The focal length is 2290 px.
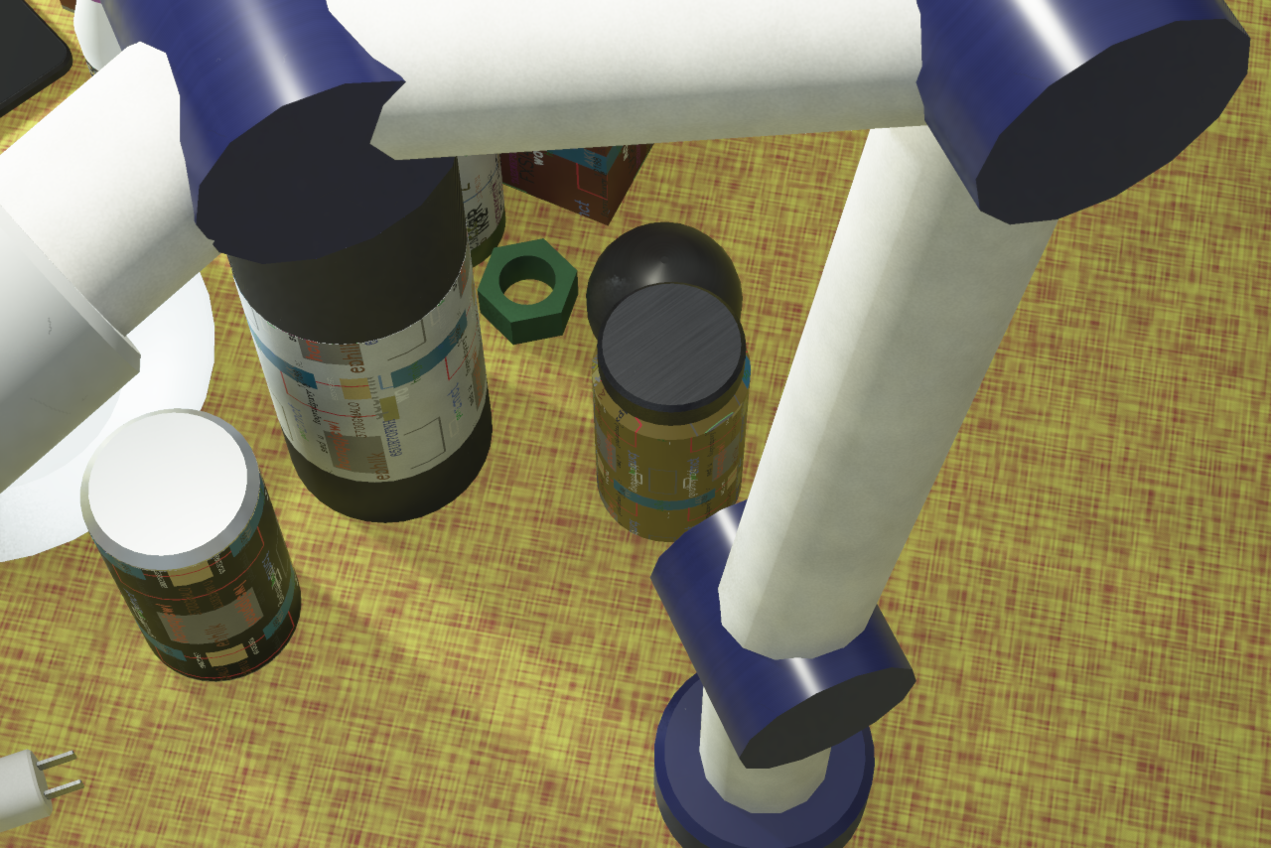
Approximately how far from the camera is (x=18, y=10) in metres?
1.08

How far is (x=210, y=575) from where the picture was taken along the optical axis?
84.1cm

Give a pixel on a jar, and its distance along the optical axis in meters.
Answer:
(669, 408), 0.854 meters

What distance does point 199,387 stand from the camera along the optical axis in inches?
38.26

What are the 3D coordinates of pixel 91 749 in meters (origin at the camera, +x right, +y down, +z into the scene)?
(-0.219, 0.131, 0.920)

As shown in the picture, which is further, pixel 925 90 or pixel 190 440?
pixel 190 440

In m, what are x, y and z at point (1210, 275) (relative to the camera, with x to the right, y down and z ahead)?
(0.256, -0.066, 1.018)

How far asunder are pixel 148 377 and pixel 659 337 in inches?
9.86

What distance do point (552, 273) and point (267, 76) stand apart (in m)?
0.50

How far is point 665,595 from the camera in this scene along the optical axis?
76.9cm

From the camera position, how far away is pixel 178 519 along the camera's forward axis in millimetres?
832

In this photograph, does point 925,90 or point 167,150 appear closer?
point 925,90

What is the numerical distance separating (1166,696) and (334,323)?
372mm

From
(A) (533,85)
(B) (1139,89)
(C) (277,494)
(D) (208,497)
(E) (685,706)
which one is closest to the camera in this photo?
(B) (1139,89)

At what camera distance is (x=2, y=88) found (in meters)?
1.06

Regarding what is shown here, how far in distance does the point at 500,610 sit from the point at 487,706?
4.2cm

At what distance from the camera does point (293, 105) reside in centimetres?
50.0

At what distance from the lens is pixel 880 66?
483 millimetres
